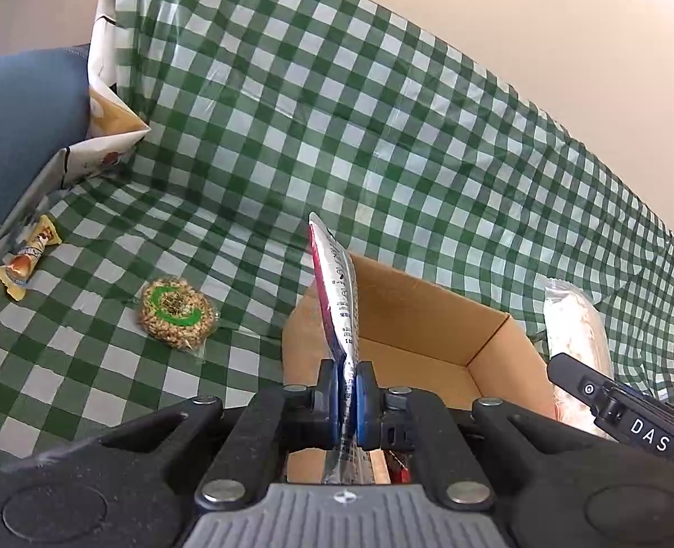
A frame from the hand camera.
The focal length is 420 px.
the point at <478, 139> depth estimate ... 71.1 centimeters
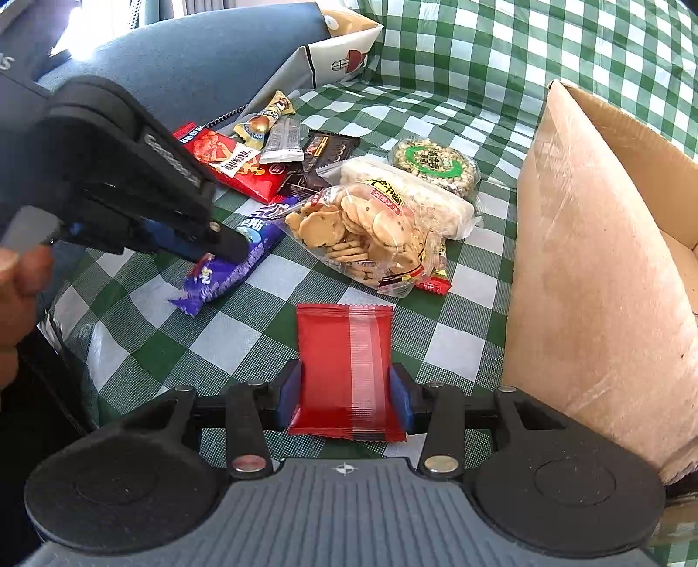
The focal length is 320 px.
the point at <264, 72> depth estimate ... 34.3 centimeters
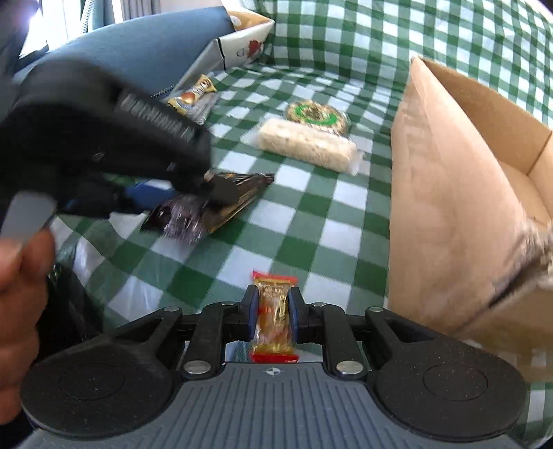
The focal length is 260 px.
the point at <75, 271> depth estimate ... 16.3 centimeters
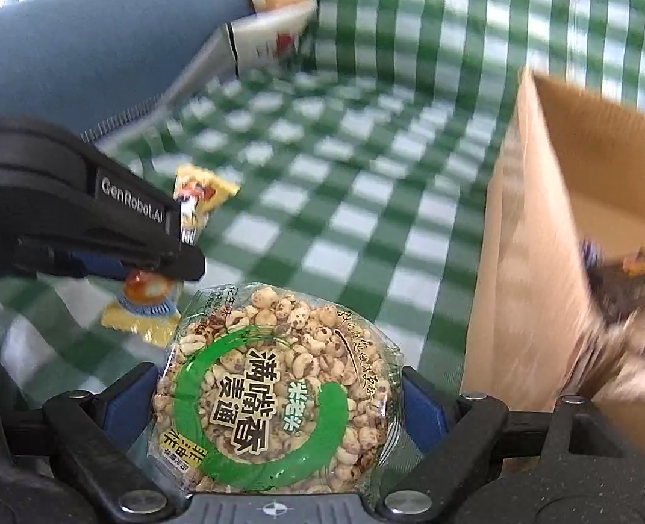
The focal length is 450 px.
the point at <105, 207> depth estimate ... 10.9 centimeters
